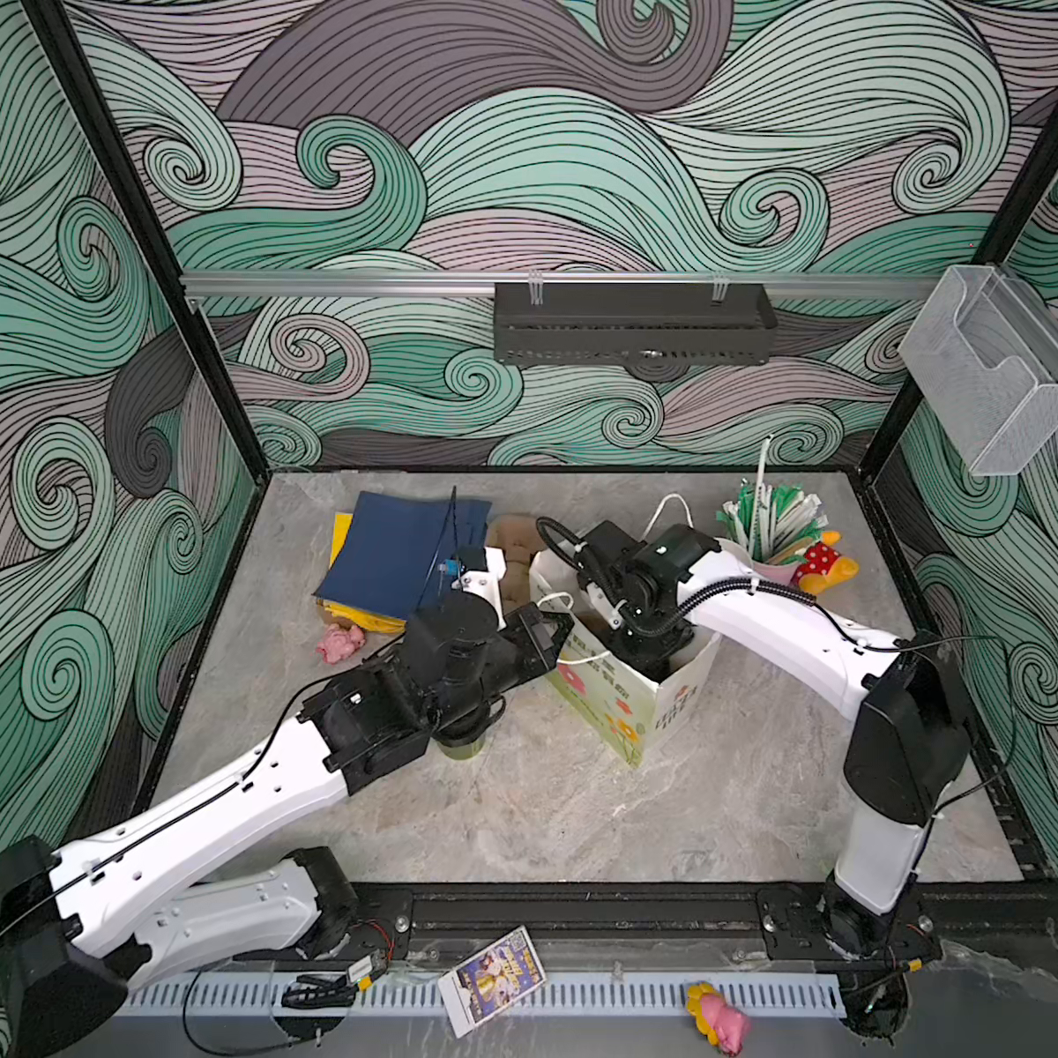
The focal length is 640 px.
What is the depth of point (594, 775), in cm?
86.7
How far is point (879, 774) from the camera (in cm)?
48.4
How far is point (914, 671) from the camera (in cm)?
51.0
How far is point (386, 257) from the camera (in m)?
0.949
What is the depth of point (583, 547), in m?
0.685
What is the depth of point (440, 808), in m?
0.840
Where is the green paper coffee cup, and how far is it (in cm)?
(473, 748), 84.6 cm
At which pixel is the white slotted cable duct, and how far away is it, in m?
(183, 996), 0.698 m
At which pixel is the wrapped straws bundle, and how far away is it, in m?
(771, 521), 0.937 m
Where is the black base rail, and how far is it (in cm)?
(979, 920), 76.6 cm
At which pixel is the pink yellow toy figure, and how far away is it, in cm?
(722, 1024), 66.2 cm
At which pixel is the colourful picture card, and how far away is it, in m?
(505, 972), 0.704 m
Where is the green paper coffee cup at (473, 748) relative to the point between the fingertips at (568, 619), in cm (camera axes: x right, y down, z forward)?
-11.7, 19.4, 14.8
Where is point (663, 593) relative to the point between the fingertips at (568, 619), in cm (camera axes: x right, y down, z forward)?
8.5, -3.8, -9.4
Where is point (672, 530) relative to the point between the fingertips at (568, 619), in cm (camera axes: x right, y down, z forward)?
10.0, -9.8, -6.2
